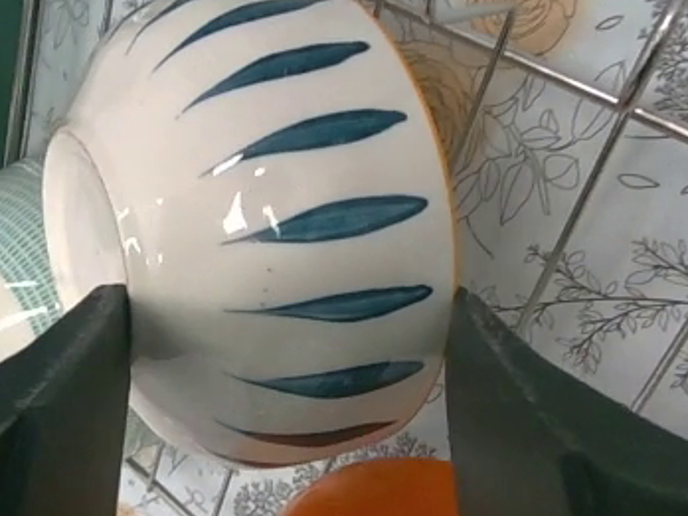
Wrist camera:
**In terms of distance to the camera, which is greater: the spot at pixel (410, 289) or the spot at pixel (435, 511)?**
spot at pixel (435, 511)

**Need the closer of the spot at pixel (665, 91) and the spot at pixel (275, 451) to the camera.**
spot at pixel (275, 451)

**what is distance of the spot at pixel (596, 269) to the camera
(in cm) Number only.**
19.6

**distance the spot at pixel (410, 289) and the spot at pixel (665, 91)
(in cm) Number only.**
8.6

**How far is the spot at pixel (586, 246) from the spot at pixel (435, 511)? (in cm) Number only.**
7.3

